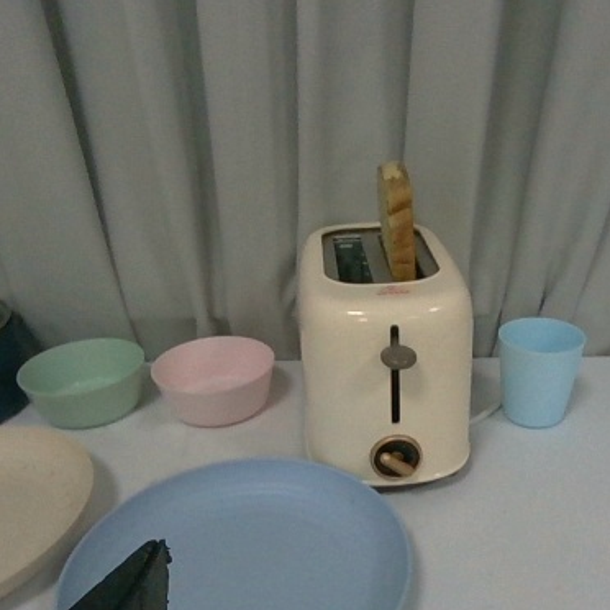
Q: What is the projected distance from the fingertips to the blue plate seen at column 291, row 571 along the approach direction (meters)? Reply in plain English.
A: Along the gripper's pointing direction, the blue plate seen at column 291, row 571 lies ahead of the fingertips by 0.25 meters.
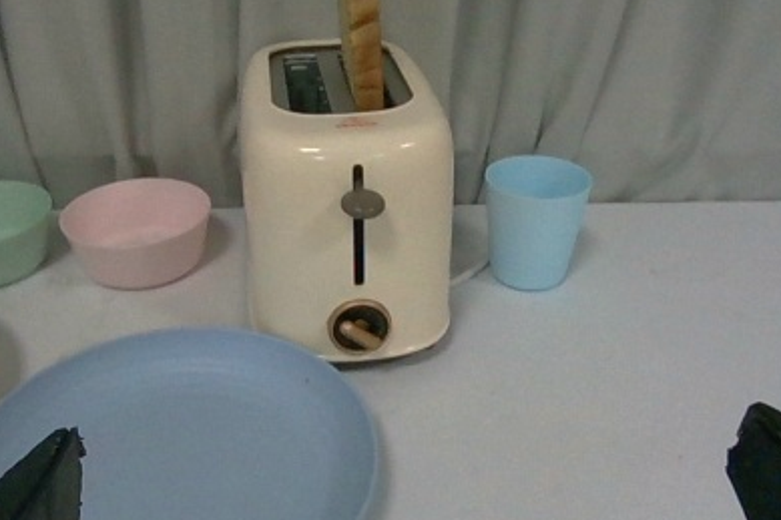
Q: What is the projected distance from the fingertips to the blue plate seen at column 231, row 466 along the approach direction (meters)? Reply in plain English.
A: Along the gripper's pointing direction, the blue plate seen at column 231, row 466 lies ahead of the fingertips by 0.25 meters.
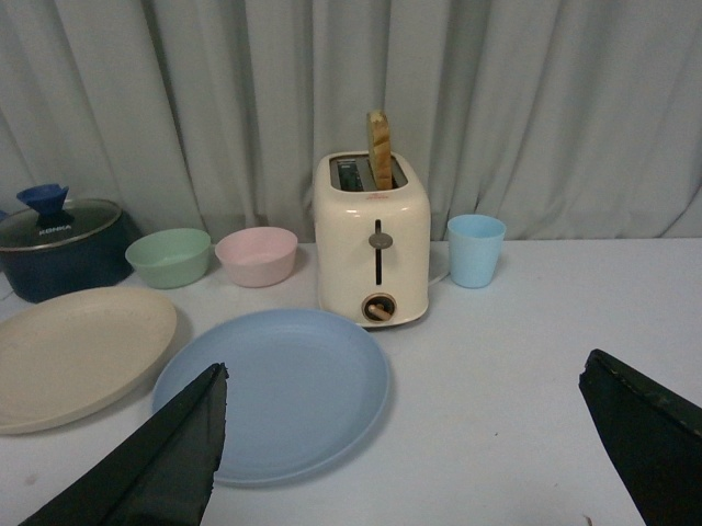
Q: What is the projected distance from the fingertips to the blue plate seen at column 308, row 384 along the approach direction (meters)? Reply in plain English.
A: Along the gripper's pointing direction, the blue plate seen at column 308, row 384 lies ahead of the fingertips by 0.25 meters.
